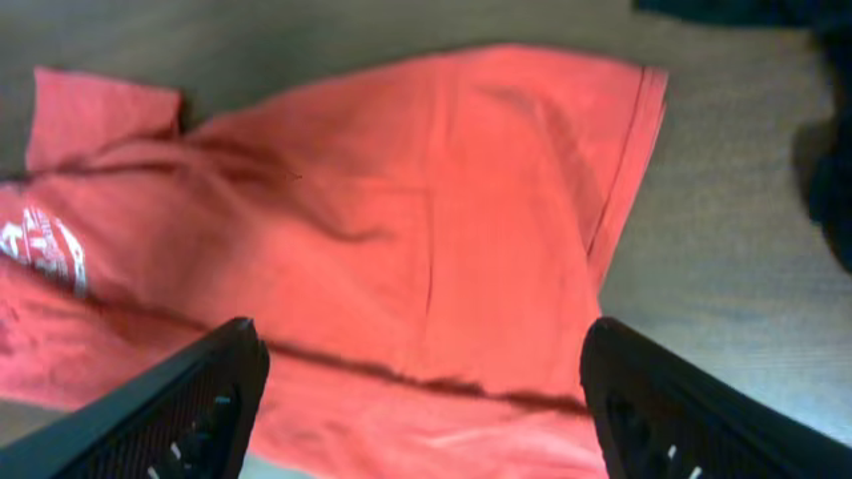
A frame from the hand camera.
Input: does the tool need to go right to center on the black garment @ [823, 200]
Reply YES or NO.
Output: YES
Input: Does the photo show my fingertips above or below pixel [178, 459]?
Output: In the photo, the fingertips are above pixel [178, 459].
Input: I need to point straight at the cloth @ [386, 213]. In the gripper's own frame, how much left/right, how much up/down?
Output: Go 2.9 cm to the left and 4.9 cm down.
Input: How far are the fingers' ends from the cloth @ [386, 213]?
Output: Close to 24.3 cm.
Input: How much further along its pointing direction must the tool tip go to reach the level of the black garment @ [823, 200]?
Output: Roughly 16.3 cm ahead of the tips.
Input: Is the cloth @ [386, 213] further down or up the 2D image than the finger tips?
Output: In the 2D image, the cloth @ [386, 213] appears further up.
